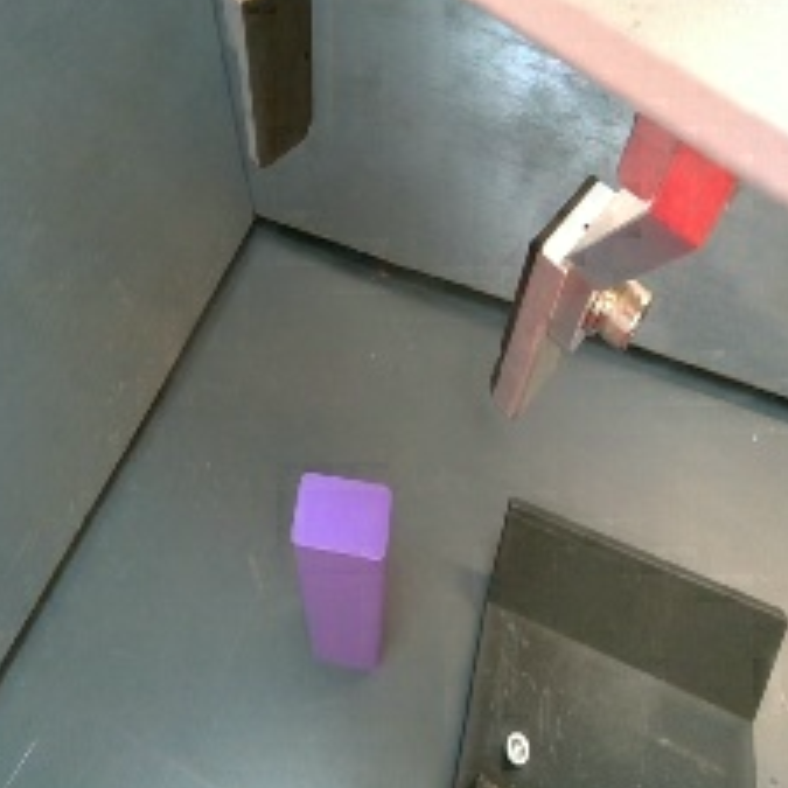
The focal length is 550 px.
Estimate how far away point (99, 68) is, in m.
0.328
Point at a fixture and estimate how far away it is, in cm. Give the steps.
Pixel: (632, 674)
Edge pixels: (480, 647), (762, 699)
Span in the image = sqrt((762 - 480)^2 + (699 - 647)^2) = 287 px
Actual span ≈ 12.2 cm
Distance = focal length * actual span / span in the image = 550 * 12.2 / 287 = 23.4 cm
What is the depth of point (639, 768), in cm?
23.3
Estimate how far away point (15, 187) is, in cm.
28.7
